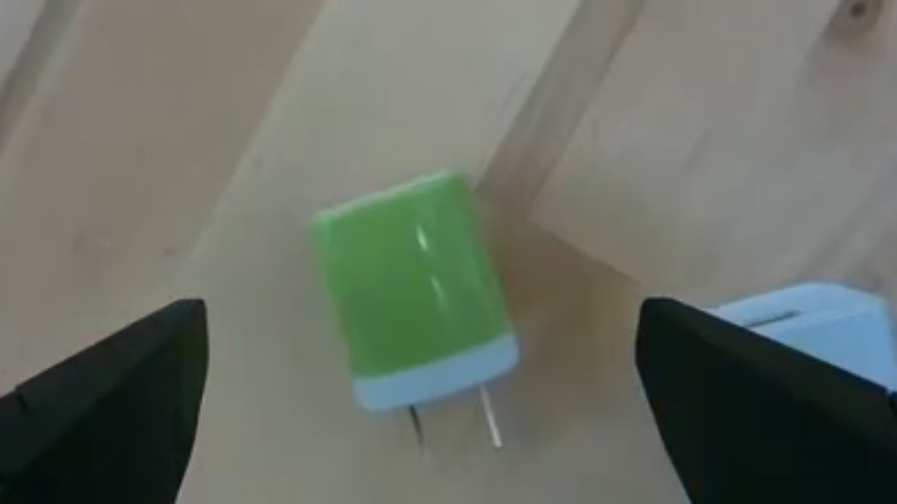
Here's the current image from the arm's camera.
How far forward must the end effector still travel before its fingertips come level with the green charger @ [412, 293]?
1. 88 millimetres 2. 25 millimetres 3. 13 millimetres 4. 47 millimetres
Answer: 3.
